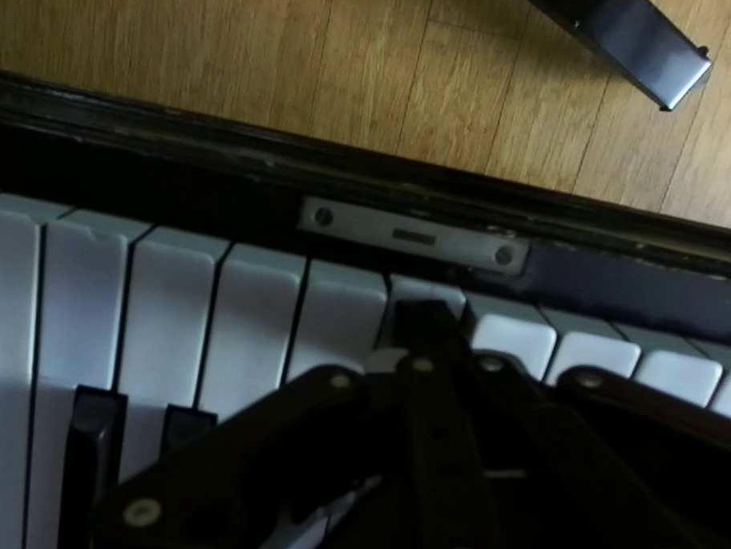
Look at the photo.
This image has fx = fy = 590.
Report the depth value at the white key at (428, 288).
=> About 17.3 centimeters.
Depth of the surface at (69, 316) from the viewer?
=> About 15.7 centimeters.
What's the camera depth reading for the surface at (292, 297)?
=> About 15.9 centimeters.
Give me the depth of the surface at (445, 237).
=> About 17.6 centimeters.
